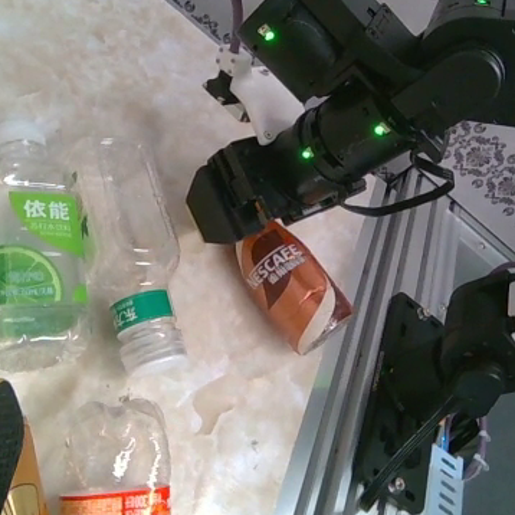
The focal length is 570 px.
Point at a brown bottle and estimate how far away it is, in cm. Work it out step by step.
Location: (294, 286)
Edge pixels: (260, 308), (318, 263)
Size in pixels = √((318 - 260)² + (308 - 263)²) = 73 px
Physical size ≈ 5.8 cm
Depth = focal length · physical size / size in pixels = 570 · 5.8 / 73 = 45.3 cm
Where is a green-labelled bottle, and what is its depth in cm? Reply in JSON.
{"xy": [29, 265], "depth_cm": 31.6}
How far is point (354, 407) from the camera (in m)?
0.474
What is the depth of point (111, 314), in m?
0.391
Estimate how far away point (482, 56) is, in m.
0.276
